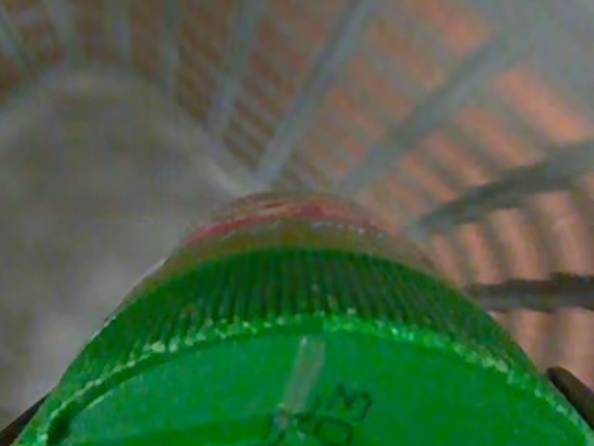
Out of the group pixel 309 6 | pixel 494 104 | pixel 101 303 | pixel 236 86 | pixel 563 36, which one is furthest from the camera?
pixel 101 303

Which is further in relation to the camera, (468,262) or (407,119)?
(468,262)

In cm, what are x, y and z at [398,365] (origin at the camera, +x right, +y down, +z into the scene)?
(1.0, 1.5, 6.3)

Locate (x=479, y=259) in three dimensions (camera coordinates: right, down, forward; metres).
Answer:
(0.064, 0.013, 0.212)

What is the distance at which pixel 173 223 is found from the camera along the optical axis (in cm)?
33.6

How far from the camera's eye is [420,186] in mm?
218

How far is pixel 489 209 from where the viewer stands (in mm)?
195

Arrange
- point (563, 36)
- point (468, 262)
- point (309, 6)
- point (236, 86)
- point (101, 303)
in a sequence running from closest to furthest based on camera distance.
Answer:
point (563, 36), point (309, 6), point (468, 262), point (236, 86), point (101, 303)

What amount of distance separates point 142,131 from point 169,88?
0.115 feet

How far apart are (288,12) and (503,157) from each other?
8.0 cm

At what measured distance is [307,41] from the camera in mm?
195

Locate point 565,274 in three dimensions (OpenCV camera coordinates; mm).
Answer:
(77, 15, 173)

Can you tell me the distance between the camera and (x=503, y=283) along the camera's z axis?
0.20 m

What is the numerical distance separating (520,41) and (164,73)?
0.21 meters

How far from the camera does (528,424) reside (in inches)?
2.49

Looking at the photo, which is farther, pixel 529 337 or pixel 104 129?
pixel 104 129

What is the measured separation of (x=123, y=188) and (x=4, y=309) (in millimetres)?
88

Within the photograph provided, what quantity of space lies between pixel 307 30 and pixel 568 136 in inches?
3.42

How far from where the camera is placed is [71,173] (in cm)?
33.2

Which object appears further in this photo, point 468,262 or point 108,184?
point 108,184

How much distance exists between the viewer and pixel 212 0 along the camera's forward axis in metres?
0.22

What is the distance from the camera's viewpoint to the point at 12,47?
0.29 m

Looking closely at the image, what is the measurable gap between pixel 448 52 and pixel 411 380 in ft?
0.37
